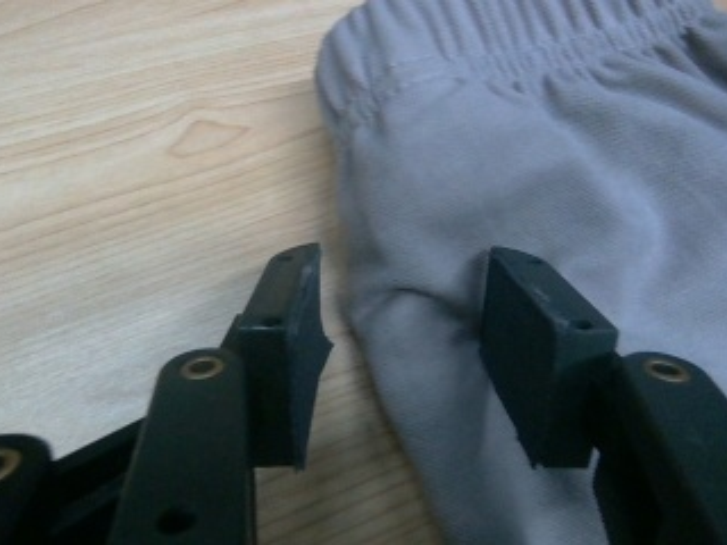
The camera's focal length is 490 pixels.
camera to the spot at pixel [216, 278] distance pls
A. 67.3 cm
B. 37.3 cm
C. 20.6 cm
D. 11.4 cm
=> D
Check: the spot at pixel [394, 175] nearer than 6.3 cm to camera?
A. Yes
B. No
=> B
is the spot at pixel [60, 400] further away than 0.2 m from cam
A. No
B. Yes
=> A
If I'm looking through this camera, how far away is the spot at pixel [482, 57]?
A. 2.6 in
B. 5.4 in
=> B
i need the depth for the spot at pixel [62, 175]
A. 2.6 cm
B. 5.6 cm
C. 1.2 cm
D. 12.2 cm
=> D
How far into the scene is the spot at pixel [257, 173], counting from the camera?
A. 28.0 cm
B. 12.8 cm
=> B
